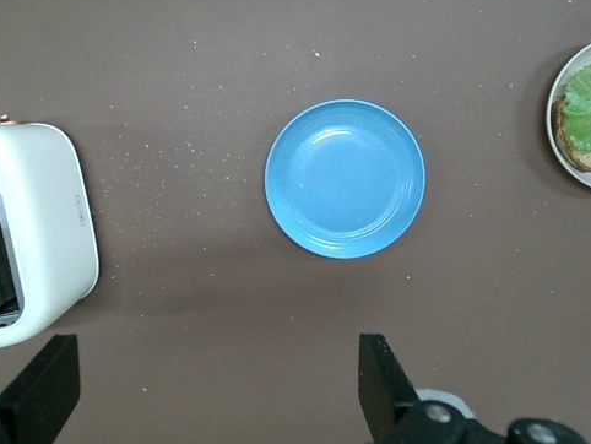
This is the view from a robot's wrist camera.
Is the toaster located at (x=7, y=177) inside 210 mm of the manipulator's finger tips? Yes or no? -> No
